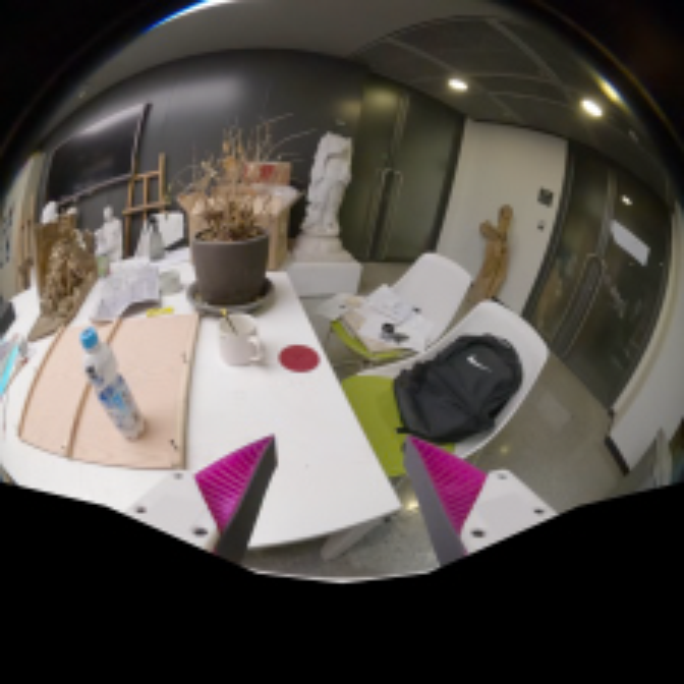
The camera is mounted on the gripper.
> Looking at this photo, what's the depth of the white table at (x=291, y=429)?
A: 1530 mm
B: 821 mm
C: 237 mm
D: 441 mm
D
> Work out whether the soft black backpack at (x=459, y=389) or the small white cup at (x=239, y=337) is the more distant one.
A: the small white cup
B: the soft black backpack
B
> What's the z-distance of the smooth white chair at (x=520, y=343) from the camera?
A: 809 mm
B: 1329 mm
A
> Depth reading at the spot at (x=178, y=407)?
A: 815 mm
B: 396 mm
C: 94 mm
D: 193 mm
B
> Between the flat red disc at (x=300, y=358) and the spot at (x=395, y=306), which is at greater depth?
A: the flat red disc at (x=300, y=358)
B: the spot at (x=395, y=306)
B
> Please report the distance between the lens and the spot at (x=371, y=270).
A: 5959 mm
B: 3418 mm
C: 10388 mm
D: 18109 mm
B
